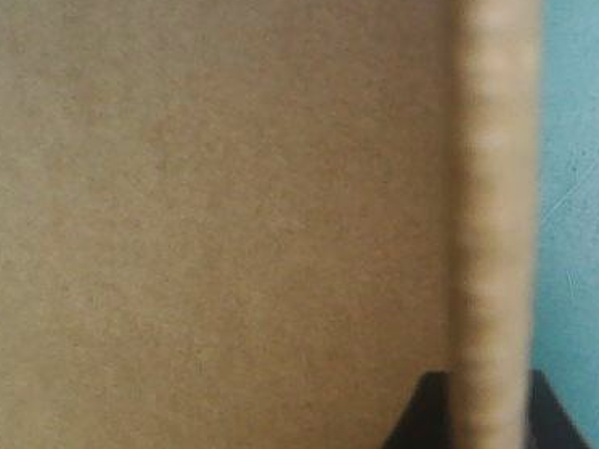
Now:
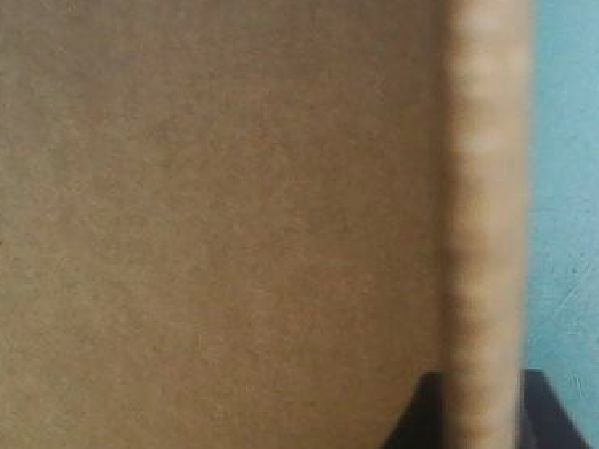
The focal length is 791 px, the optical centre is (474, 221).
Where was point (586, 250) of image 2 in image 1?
[589, 149]
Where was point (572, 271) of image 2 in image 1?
[572, 170]
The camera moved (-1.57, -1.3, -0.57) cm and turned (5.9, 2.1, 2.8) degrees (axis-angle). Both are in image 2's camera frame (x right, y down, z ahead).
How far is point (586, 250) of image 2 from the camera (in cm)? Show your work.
Same point in image 1: (589, 149)
Lens distortion: small
With the camera's turn undone = (589, 149) rotated by (-5.9, -2.1, -2.8) degrees = (557, 226)
Disparity in x = 557 - 586 = -29 px
Pixels from centre = 557 - 474 = 83 px
Depth = (focal length * move right - pixels from centre * move ahead) / disparity = (791 * (-1.57) - 83 * (-0.57)) / (-29) = (-1241.87 - (-47.31)) / (-29) = -1194.56 / (-29) = 41.2 cm
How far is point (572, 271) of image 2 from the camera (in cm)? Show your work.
Same point in image 1: (572, 170)
Lens distortion: small
With the camera's turn undone = (572, 170) rotated by (-5.9, -2.1, -2.8) degrees = (542, 248)
Disparity in x = 542 - 572 = -30 px
Pixels from centre = 542 - 474 = 68 px
Depth = (focal length * move right - pixels from centre * move ahead) / disparity = (791 * (-1.57) - 68 * (-0.57)) / (-30) = (-1241.87 - (-38.76)) / (-30) = -1203.11 / (-30) = 40.1 cm
